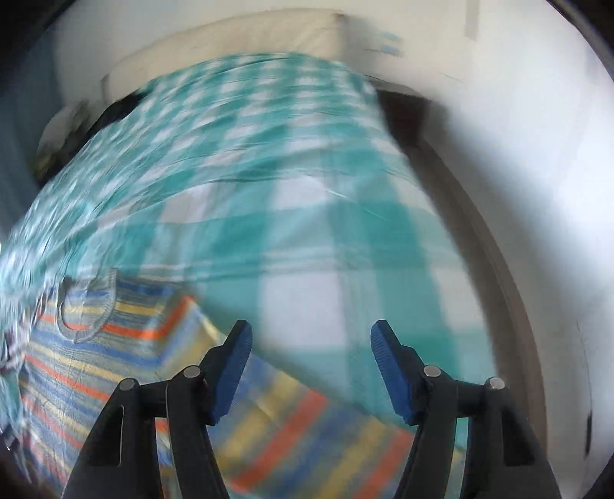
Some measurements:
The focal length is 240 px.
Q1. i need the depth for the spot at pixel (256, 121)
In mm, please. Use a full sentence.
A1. The range from the camera to the spot at pixel (256, 121) is 576 millimeters.

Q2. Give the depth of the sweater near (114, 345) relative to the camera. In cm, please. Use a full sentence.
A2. From the lens, the sweater near (114, 345) is about 19 centimeters away.

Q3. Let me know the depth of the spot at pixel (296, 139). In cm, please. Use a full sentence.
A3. Looking through the camera, the spot at pixel (296, 139) is about 45 centimeters away.

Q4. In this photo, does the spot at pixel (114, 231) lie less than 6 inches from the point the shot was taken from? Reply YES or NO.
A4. NO

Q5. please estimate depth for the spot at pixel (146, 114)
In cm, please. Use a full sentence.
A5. Relative to the camera, the spot at pixel (146, 114) sits at a depth of 81 centimeters.

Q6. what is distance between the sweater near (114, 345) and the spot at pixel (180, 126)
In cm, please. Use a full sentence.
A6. The real-world distance between the sweater near (114, 345) and the spot at pixel (180, 126) is approximately 79 centimeters.

